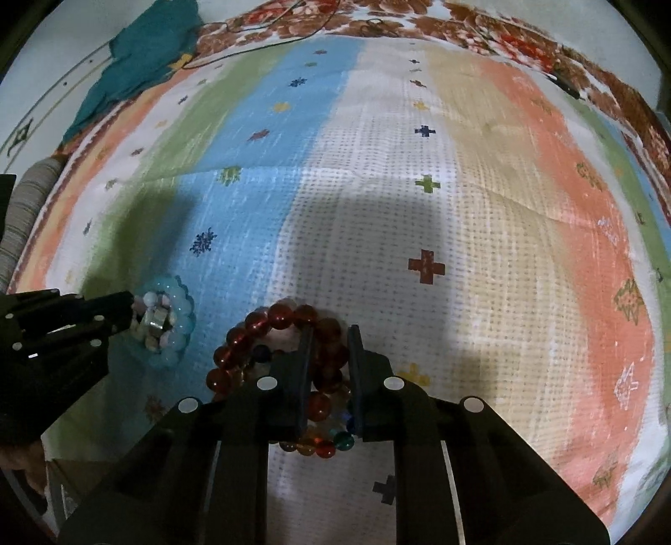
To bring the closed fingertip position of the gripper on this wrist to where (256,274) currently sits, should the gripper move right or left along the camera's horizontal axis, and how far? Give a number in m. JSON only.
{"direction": "left", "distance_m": 0.045}

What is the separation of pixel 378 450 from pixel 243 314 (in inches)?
3.82

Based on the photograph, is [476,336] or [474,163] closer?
[476,336]

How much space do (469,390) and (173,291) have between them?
0.178 meters

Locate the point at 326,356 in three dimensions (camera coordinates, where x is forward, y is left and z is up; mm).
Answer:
(109, 4, -36)

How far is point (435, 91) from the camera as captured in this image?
8.32 inches

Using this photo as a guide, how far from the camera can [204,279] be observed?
0.472 feet

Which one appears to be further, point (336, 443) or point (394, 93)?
point (394, 93)

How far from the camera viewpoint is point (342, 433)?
0.333ft

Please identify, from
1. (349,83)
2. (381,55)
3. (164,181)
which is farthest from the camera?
(381,55)

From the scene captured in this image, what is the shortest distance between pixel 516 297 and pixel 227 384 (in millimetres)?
159

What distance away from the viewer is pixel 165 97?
29.9cm

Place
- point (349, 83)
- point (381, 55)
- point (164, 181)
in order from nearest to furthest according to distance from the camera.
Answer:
point (164, 181)
point (349, 83)
point (381, 55)

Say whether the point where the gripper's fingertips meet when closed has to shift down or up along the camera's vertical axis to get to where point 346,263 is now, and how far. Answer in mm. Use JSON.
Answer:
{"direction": "up", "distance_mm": 42}

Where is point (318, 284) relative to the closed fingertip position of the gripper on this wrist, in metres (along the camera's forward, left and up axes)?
(0.003, 0.010, 0.031)

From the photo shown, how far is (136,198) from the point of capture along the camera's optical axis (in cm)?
18.7

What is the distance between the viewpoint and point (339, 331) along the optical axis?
119mm

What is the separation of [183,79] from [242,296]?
49.5 centimetres

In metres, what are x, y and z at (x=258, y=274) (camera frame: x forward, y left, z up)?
(0.140, 0.043, 0.000)

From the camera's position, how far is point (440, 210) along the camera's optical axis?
0.464 ft

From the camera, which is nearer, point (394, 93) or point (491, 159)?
point (491, 159)

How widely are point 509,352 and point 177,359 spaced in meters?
0.184

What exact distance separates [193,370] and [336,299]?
0.299 feet

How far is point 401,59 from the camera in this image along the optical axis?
0.853ft

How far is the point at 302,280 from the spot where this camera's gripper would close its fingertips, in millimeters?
38

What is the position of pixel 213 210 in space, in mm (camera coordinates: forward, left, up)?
(166, 87, 46)

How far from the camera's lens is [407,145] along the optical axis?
16.8 cm
